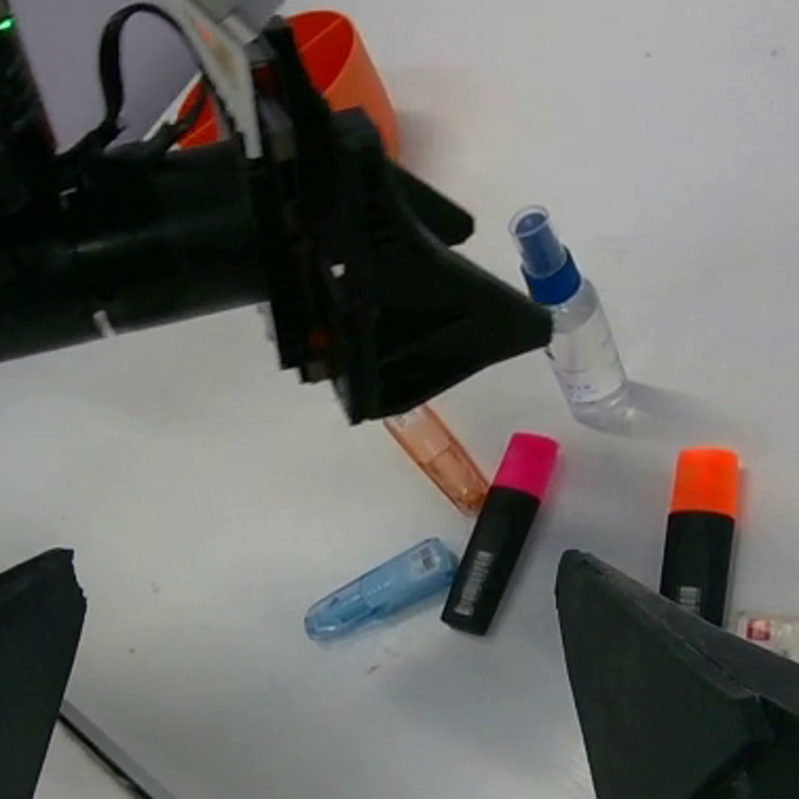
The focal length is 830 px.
Query: How far should you strafe to line up with the blue marker near (383, 592), in mm?
Result: right by 23
Query: How far to go forward till I'm level with the blue marker near (383, 592), in mm?
Result: 137
